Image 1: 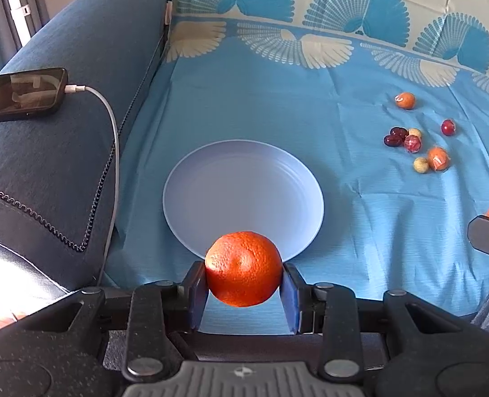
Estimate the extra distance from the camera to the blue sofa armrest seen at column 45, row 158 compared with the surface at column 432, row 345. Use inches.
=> 8.8 in
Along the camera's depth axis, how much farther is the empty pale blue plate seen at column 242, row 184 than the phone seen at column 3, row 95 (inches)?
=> 6.4 in
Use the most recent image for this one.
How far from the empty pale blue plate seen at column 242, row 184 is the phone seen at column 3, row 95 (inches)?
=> 12.8 in
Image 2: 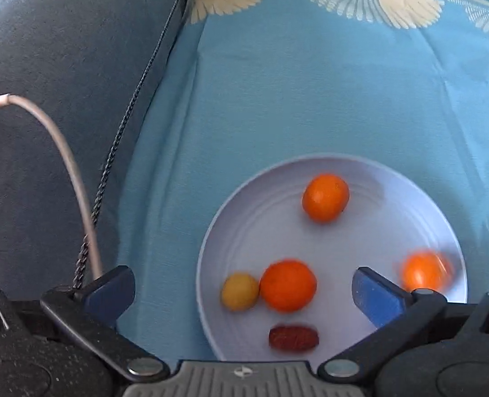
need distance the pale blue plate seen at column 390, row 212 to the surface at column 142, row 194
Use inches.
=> 8.1 in
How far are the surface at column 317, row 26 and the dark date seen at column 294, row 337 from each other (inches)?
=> 15.4 in
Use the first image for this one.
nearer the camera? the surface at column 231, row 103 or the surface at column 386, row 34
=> the surface at column 231, row 103
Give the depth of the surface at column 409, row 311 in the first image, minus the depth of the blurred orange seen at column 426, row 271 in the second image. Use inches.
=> -4.7 in
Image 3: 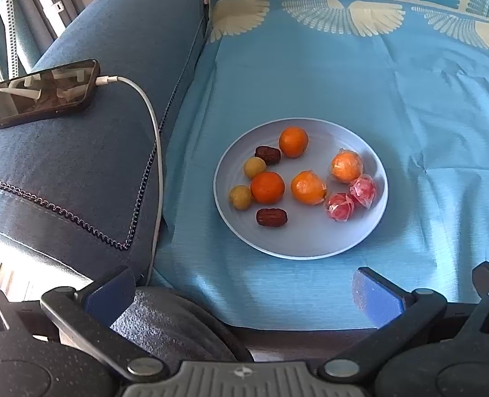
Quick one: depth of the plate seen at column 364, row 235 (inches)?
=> 13.1 in
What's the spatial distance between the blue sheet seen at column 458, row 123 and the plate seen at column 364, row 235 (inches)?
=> 10.8 in
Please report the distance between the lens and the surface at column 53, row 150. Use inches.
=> 10.8 in
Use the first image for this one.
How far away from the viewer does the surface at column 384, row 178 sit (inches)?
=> 19.1 in
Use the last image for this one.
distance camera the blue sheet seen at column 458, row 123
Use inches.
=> 16.9 in
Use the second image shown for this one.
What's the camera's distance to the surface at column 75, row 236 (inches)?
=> 7.8 in
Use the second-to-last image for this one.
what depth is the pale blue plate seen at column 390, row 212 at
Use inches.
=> 10.1 in
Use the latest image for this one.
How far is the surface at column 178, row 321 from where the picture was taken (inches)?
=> 11.5 in
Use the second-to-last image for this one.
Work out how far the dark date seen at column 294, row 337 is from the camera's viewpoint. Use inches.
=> 8.0 in
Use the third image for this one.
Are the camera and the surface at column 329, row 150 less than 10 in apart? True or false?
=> false
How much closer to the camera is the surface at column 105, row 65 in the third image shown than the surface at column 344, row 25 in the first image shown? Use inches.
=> 14.1 in
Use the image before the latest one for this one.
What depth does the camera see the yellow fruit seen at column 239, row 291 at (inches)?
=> 8.6 in
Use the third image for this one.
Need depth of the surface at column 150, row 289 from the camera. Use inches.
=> 12.8 in
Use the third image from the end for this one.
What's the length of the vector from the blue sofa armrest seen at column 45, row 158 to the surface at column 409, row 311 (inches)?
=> 12.8 in
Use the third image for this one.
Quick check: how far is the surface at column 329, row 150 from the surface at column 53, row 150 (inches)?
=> 12.6 in
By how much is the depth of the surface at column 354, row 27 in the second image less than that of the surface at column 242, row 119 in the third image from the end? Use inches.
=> 5.4 in
